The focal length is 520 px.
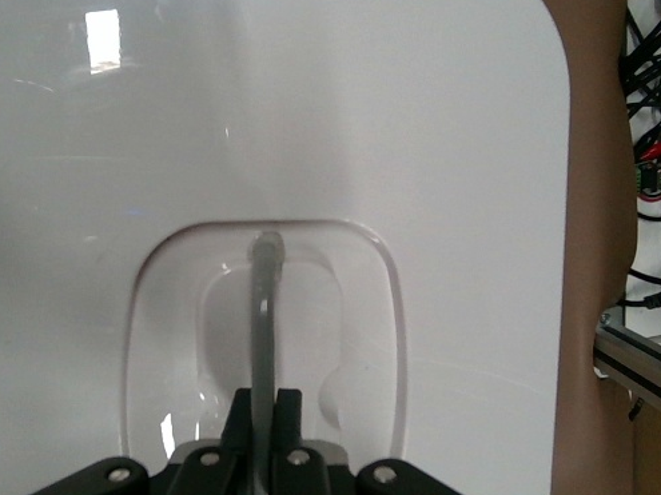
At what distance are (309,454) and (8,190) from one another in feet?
0.378

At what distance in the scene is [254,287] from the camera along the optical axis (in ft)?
0.513

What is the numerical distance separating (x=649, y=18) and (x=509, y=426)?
498 millimetres

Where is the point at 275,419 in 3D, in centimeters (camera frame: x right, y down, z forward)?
(-1.5, 4.7, 14.2)

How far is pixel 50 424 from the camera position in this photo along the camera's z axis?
158 mm

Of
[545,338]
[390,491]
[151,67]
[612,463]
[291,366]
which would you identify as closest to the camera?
[390,491]

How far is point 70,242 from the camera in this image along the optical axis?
0.504ft

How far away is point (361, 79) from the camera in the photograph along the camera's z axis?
16.6 cm

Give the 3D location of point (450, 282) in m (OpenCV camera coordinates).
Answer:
(0.042, 0.012, 0.183)

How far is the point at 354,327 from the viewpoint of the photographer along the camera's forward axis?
0.177 metres

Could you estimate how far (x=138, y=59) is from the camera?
5.90 inches

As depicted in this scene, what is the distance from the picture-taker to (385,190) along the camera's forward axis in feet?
0.572

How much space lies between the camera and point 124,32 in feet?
0.485

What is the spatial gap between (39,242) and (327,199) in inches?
3.56

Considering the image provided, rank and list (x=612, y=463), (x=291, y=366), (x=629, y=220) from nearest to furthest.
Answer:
(x=291, y=366)
(x=629, y=220)
(x=612, y=463)

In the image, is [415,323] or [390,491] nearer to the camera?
[390,491]

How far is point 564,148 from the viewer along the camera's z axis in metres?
0.185

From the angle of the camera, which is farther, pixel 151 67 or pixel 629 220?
pixel 629 220

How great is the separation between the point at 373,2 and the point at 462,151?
0.057 metres

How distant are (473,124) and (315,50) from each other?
2.32 inches

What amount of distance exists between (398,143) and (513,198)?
4.6cm

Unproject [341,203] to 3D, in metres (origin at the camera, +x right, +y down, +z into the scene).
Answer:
(0.003, -0.015, 0.171)
